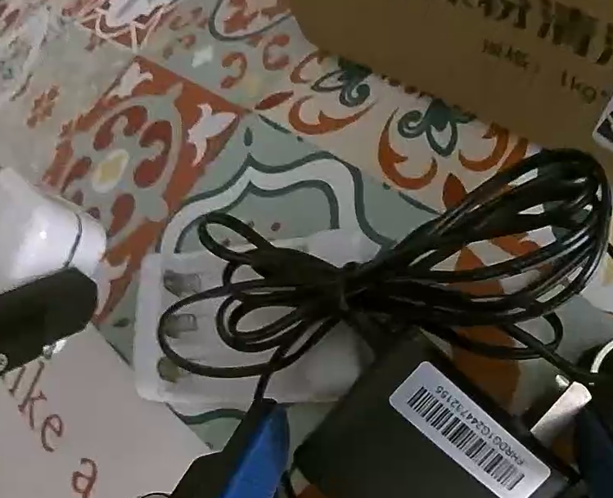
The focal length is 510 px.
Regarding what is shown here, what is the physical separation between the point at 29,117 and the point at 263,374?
0.731 feet

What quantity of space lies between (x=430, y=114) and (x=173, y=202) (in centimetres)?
9.9

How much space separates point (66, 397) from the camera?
17.8 centimetres

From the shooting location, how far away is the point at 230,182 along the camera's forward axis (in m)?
0.18

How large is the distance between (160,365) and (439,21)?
0.417 feet

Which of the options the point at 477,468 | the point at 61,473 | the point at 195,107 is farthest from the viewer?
the point at 195,107

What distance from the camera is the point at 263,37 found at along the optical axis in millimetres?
204

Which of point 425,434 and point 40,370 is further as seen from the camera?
point 40,370

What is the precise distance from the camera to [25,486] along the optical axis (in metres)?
0.17

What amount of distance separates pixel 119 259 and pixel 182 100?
0.07 meters

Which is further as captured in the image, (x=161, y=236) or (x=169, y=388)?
(x=161, y=236)

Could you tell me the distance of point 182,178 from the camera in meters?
0.19

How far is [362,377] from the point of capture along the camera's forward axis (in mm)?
102

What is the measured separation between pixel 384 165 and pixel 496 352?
7.1 cm

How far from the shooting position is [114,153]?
0.692 ft

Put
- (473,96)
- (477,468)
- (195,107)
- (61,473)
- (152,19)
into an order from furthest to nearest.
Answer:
1. (152,19)
2. (195,107)
3. (61,473)
4. (473,96)
5. (477,468)

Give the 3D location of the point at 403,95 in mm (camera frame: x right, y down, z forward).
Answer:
(32, -54, 168)

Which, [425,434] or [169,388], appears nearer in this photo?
[425,434]

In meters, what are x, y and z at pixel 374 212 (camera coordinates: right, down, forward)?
(0.021, -0.012, 0.157)

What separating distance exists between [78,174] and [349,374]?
0.16 meters

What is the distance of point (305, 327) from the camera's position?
12.4cm

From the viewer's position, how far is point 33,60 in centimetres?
28.0

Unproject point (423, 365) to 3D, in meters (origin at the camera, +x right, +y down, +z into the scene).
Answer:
(0.023, 0.024, 0.098)
